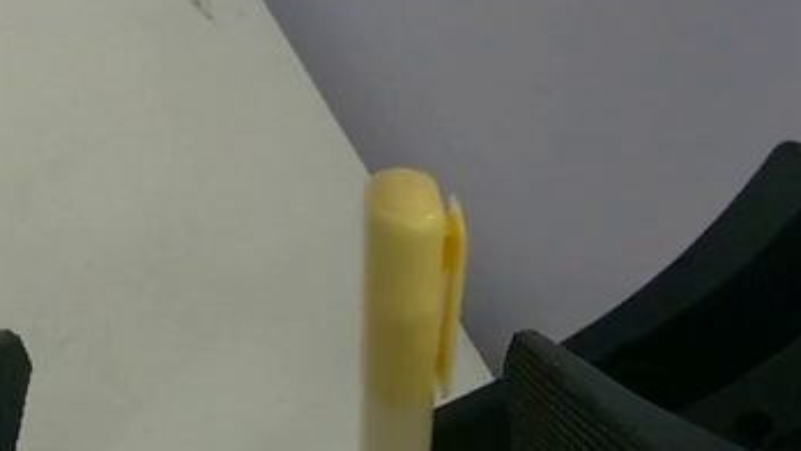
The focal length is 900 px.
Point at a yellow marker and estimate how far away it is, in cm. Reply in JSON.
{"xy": [415, 235], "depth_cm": 15.4}
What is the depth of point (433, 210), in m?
0.156
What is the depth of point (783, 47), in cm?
66.5
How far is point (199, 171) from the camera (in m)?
0.611
